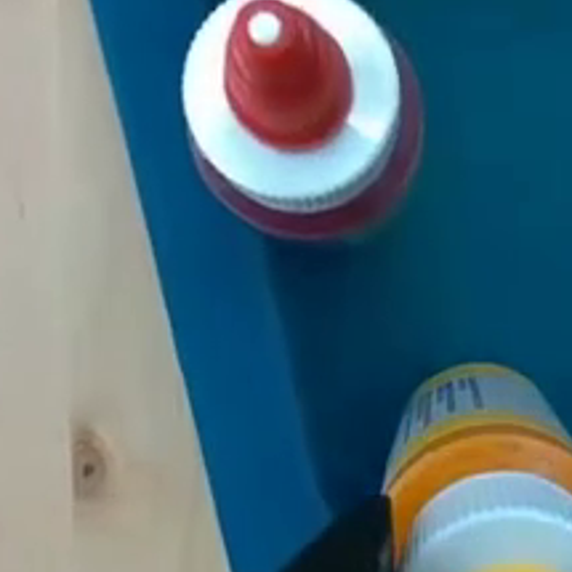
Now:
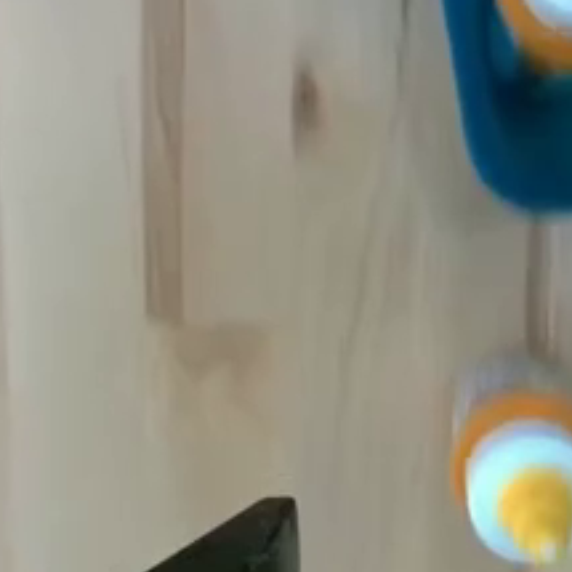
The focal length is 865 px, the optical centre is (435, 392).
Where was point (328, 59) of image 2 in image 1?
[114, 418]
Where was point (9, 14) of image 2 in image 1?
out of view
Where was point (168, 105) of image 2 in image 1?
out of view
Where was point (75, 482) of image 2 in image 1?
out of view
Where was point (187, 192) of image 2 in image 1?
out of view
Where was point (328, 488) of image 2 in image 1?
out of view
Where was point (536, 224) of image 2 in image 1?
out of view
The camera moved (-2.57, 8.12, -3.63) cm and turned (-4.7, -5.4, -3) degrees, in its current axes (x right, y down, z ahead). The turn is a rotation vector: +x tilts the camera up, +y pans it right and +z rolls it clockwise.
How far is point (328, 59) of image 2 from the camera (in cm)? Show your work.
In image 1: (114, 418)
Lens distortion: small
Corrected for the turn = (114, 418) rotated by (4.7, 5.4, 3) degrees = (204, 333)
Parallax in y = 333 - 59 = 274 px
Pixels from centre = 333 - 392 = -59 px
Depth = (focal length × move down - pixels from centre × move ahead) / parallax = (865 × 8.12 - (-59) × (-3.63)) / 274 = (7023.8 - 214.17) / 274 = 6809.63 / 274 = 24.9 cm
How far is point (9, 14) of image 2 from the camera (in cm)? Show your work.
In image 1: out of view, so can't triangulate
Depth ≈ 24.6 cm
